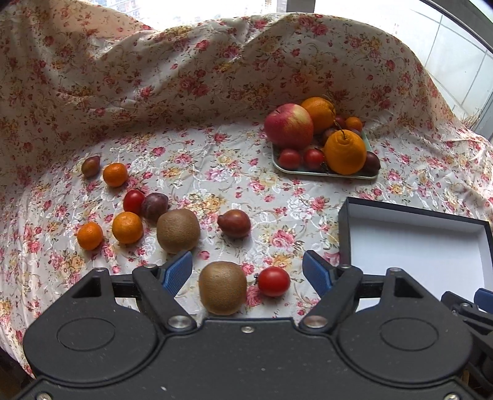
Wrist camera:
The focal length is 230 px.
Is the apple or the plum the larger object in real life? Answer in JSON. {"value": "apple"}
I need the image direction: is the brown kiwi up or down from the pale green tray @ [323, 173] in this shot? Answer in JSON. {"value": "down"}
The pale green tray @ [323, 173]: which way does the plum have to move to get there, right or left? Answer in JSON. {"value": "right"}
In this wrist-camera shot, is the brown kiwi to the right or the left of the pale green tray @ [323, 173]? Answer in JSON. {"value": "left"}
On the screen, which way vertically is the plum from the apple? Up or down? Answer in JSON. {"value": "down"}
